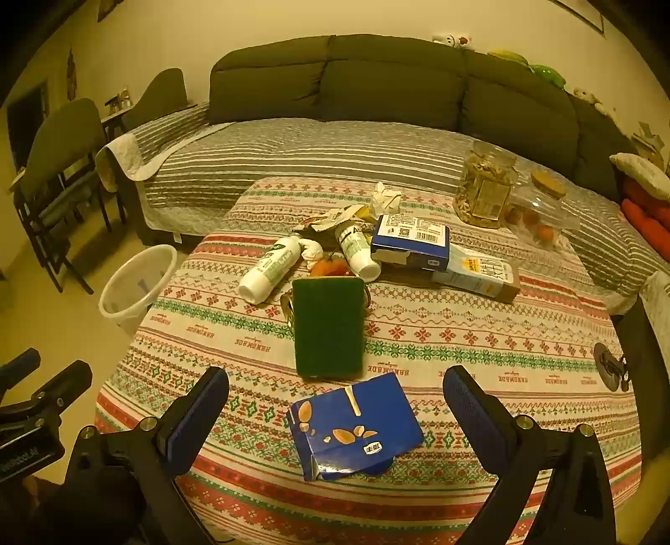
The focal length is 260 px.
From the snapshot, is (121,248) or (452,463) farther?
(121,248)

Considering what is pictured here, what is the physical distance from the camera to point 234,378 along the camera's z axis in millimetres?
230

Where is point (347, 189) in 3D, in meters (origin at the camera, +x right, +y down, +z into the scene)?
(0.021, -0.210, 0.488)

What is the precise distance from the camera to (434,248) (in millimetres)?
268

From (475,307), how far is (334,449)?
0.235 metres

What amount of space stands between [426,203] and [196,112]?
42.90 inches

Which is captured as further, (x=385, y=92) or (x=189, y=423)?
(x=385, y=92)

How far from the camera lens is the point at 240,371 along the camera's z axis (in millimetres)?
236

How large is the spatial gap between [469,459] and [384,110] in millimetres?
1059

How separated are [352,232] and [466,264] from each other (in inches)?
6.08

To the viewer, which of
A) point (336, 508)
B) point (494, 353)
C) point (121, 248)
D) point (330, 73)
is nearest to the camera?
point (336, 508)

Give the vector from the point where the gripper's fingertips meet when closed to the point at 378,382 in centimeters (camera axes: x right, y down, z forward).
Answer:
(3.4, 3.9, 7.9)

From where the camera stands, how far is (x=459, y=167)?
484mm

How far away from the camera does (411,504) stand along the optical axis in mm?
147

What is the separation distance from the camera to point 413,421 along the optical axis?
0.184 metres

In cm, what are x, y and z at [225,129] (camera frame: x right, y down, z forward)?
(-45.1, -66.6, 81.6)

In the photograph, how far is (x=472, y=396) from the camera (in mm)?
80

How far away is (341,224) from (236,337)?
0.656 feet

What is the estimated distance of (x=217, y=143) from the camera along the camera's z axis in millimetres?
654

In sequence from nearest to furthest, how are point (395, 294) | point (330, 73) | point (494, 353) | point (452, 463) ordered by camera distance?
point (452, 463), point (494, 353), point (395, 294), point (330, 73)

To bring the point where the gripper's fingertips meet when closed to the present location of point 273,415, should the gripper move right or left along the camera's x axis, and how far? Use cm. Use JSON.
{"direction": "left", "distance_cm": 5.8}

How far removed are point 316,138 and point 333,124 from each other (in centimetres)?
24.0

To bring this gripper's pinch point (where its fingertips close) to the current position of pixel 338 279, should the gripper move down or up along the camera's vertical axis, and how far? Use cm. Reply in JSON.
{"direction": "up", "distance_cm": 4.8}

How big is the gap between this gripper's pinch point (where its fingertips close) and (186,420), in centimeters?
8.0

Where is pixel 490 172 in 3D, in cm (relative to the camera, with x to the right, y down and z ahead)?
(26.1, -20.6, 34.7)

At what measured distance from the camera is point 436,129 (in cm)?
75.4

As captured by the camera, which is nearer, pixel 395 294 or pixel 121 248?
pixel 395 294
